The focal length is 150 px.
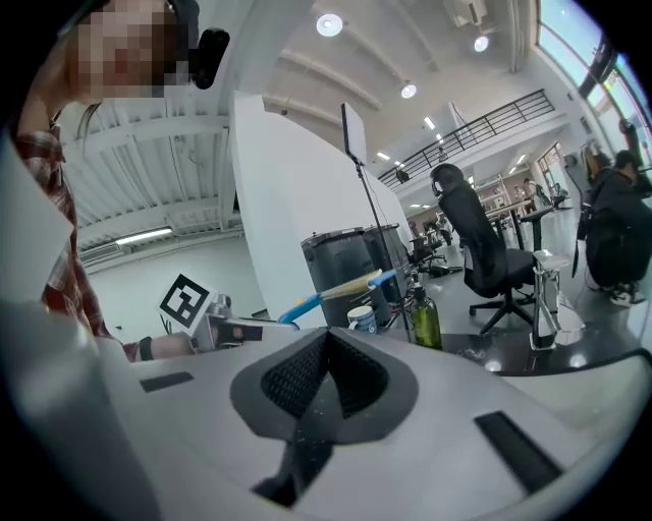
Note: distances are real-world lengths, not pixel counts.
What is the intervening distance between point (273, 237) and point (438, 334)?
76.5 cm

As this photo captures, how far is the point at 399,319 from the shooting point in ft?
4.57

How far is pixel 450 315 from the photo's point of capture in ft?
3.78

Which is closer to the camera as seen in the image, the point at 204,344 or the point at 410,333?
the point at 204,344

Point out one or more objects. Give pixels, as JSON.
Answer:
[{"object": "squeegee", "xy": [341, 288]}]

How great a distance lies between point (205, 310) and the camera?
14.7cm

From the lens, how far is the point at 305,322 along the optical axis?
76.8 cm

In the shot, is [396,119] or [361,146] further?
[396,119]

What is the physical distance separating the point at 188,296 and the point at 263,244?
609 mm

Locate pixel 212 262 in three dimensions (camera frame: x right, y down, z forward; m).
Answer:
(-3.090, 0.147, 3.561)

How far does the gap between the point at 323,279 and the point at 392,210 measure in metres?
3.10

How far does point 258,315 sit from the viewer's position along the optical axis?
385.4cm

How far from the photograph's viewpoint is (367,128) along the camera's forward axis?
5.42 m

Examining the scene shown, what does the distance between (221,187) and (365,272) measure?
7.824 ft

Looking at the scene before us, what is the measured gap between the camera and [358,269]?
1235mm

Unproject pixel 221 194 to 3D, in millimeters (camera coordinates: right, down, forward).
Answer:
(-1753, -1021, 2148)

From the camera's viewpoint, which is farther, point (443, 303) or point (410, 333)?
point (443, 303)

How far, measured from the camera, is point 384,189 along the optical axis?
3567 mm
